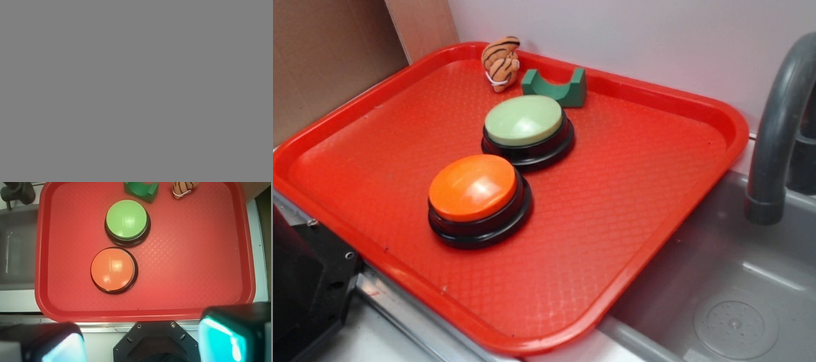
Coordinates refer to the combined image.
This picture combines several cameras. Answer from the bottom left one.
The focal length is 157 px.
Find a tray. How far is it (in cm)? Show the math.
Location: (198, 278)
Endpoints: (37, 246), (250, 241)
Size in the image = √((250 - 37)² + (246 - 241)²) = 213 px
Actual size ≈ 40.5 cm
Depth = focal length × actual size / size in the image = 157 × 40.5 / 213 = 29.9 cm
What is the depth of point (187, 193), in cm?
30.8
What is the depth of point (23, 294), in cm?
29.3
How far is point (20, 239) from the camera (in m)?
0.31
